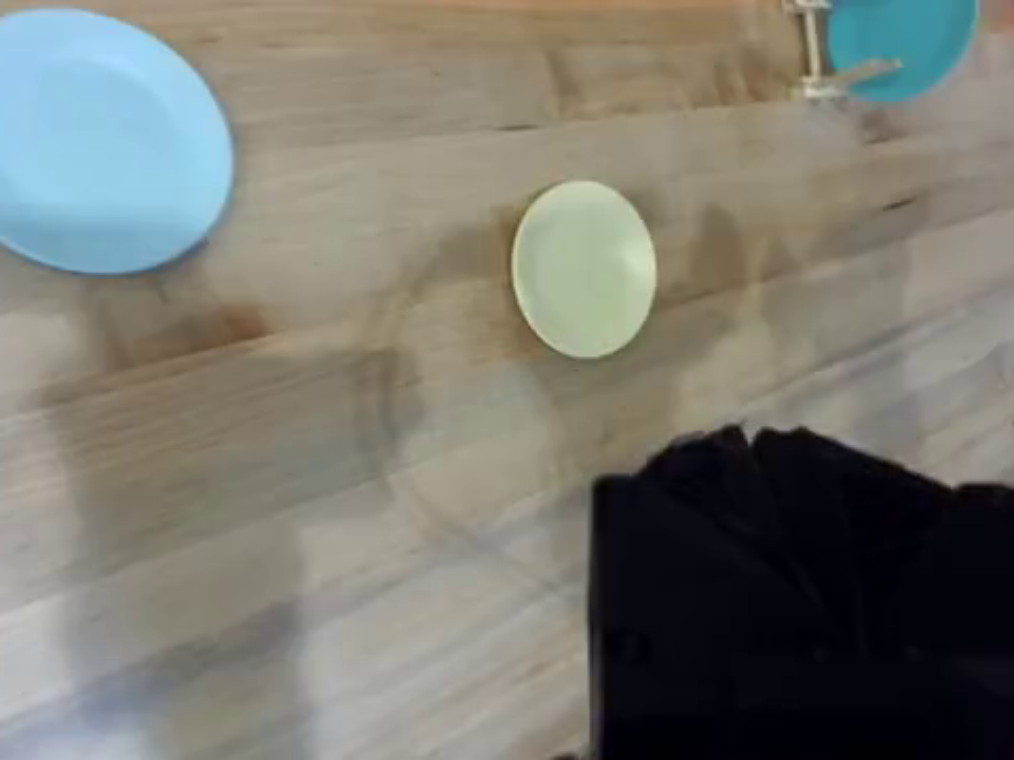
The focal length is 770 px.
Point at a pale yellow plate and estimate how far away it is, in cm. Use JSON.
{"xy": [584, 269], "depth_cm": 50.7}
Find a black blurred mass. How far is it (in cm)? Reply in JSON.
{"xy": [896, 592], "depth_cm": 13.7}
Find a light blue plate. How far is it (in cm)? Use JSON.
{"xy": [81, 140], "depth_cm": 34.3}
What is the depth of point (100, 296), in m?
0.353
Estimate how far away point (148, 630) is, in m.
0.370
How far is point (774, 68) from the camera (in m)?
0.605
